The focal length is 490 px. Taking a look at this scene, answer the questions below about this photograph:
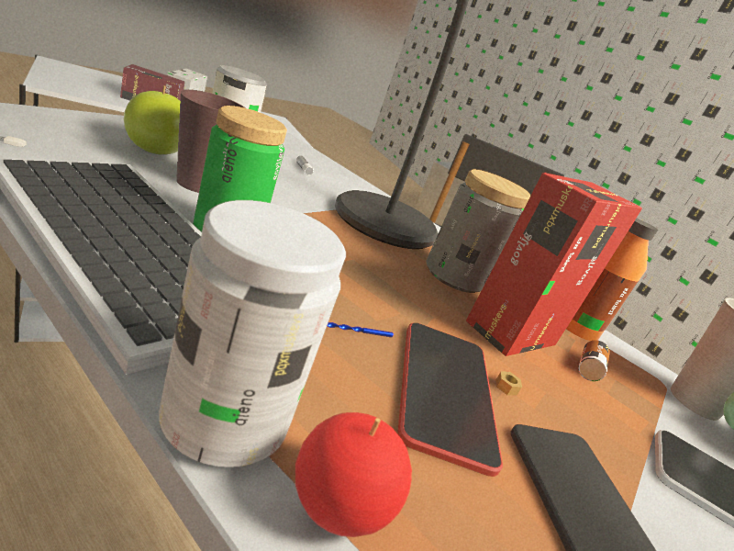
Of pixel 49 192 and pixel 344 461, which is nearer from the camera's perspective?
pixel 344 461

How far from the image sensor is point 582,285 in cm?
49.2

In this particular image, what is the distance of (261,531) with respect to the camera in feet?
0.811

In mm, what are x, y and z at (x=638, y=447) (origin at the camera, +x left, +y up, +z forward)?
(-235, -149, 426)

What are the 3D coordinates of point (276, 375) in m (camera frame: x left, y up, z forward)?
(0.045, -0.049, 0.242)

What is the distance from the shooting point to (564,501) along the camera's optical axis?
326 mm

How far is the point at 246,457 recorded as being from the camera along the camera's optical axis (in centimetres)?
26.6

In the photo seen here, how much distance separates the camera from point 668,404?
51.5 cm

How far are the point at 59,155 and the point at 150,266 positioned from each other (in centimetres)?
25.9

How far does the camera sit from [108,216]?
0.427 metres

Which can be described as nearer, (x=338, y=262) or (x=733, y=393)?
(x=338, y=262)

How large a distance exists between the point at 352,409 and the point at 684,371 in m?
0.400

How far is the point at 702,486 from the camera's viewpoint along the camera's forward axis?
394 mm

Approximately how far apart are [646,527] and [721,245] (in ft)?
8.278

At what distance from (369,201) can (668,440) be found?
1.487 feet

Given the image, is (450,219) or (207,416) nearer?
(207,416)

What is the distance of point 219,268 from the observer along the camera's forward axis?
219mm

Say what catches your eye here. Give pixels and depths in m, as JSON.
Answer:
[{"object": "battery", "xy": [594, 361], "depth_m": 0.492}, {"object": "box", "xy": [550, 263], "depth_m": 0.445}, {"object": "jar", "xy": [240, 160], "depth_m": 0.434}]
